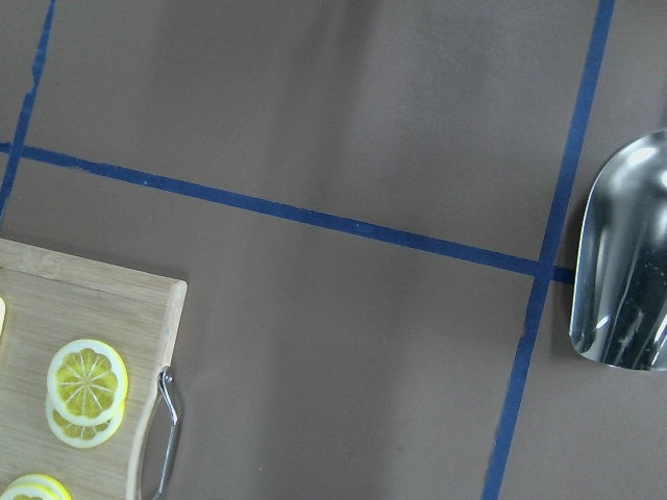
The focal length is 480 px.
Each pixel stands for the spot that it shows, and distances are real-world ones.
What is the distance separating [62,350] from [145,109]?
7.21 inches

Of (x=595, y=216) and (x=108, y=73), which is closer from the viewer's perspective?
(x=595, y=216)

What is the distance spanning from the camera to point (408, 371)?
0.324 meters

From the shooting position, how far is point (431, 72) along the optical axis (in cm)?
33.1

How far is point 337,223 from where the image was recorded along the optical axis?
0.336 m

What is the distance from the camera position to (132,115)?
36.2cm

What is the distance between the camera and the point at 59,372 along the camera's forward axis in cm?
33.3

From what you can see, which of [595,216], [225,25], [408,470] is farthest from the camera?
[225,25]

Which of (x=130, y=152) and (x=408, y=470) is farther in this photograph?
(x=130, y=152)

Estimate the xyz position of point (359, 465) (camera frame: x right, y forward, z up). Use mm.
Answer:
(16, 326, -147)

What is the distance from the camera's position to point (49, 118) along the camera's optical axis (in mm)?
372

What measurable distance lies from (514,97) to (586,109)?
0.046m

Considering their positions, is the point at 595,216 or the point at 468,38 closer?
the point at 595,216

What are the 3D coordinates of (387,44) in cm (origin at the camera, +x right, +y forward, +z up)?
(3.7, 33.7, 14.3)

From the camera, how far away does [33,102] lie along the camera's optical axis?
14.75 inches

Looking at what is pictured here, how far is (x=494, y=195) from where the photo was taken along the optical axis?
321mm

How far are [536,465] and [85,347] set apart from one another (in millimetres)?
311

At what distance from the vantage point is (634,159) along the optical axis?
0.278 metres

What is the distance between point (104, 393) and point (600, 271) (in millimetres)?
331

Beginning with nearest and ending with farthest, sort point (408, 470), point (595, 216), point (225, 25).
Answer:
point (595, 216) < point (408, 470) < point (225, 25)

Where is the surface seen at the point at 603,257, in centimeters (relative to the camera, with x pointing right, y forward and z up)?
(16.1, 28.9, -0.6)

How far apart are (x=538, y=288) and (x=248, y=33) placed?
0.887 ft

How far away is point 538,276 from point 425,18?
192 mm
